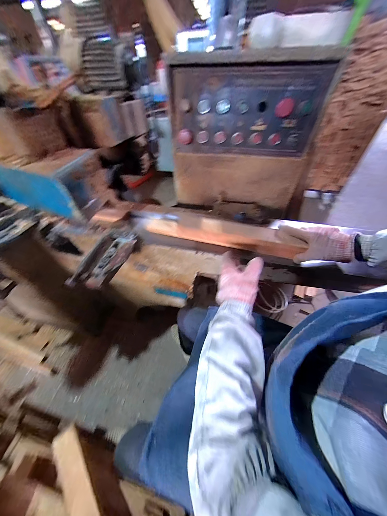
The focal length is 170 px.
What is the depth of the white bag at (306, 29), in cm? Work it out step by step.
Endpoints: (248, 30), (347, 28)
True size ≈ 21.8 cm
Size in pixels = √((347 − 248)² + (30 − 28)²) = 99 px
Distance = focal length × true size / size in pixels = 170 × 21.8 / 99 = 37.4 cm
